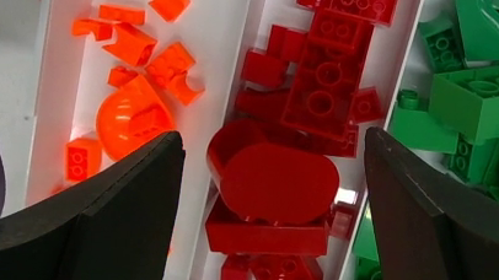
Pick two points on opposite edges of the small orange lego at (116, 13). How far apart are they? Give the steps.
Actual span ≈ 2.6 cm
Edge pixels: (98, 11), (144, 17)
Apparent span = √((144 − 98)² + (17 − 11)²) = 46 px
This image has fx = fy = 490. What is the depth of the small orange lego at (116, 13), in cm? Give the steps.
Distance = focal length × actual span / apparent span = 490 × 2.6 / 46 = 27.7 cm
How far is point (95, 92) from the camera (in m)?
0.292
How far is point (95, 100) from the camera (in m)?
0.293
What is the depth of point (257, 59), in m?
0.256
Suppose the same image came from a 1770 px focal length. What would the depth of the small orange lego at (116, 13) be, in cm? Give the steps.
Distance = focal length × actual span / apparent span = 1770 × 2.6 / 46 = 100.0 cm
